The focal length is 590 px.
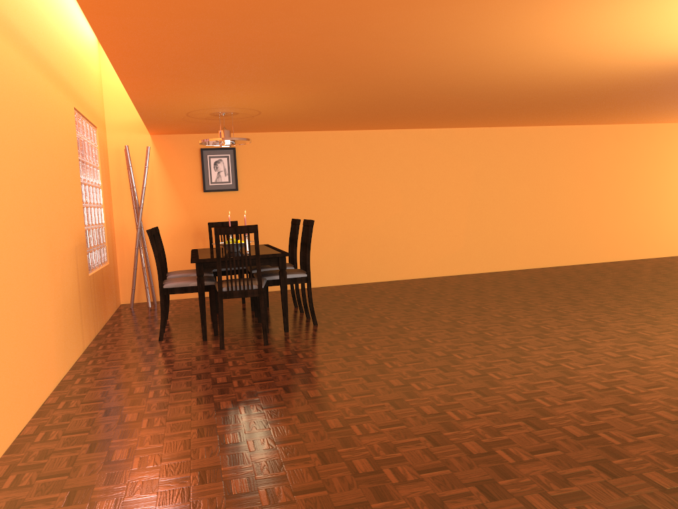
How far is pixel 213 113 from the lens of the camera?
4909 millimetres

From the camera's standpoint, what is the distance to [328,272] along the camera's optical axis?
6.56 meters

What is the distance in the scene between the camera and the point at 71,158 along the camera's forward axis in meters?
4.05

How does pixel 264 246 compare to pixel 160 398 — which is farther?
pixel 264 246

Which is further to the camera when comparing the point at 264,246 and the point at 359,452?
the point at 264,246

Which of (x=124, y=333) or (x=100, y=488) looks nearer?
(x=100, y=488)

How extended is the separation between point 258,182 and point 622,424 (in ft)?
15.5

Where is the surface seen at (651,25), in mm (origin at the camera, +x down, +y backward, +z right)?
(-1152, -2957, 1572)

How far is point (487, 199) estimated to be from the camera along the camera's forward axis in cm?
697

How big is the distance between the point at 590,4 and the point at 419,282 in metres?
4.20

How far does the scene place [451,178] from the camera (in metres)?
6.84

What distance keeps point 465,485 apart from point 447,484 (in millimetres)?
57

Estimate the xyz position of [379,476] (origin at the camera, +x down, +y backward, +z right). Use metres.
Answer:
(0.73, -1.94, 0.13)

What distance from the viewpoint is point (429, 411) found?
252cm

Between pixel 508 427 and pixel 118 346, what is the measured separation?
9.26ft

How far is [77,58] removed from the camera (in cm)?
460

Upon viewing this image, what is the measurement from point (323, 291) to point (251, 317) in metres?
1.40

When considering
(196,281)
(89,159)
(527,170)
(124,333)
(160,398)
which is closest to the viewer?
(160,398)

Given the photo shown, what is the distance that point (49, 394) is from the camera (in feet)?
9.96

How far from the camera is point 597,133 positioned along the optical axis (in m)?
7.27

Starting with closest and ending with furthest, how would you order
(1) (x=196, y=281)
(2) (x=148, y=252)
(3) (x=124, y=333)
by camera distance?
(1) (x=196, y=281) < (3) (x=124, y=333) < (2) (x=148, y=252)

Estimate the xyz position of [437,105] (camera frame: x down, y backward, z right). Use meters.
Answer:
(-1.29, -5.08, 0.86)

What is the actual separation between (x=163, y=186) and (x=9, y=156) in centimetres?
344
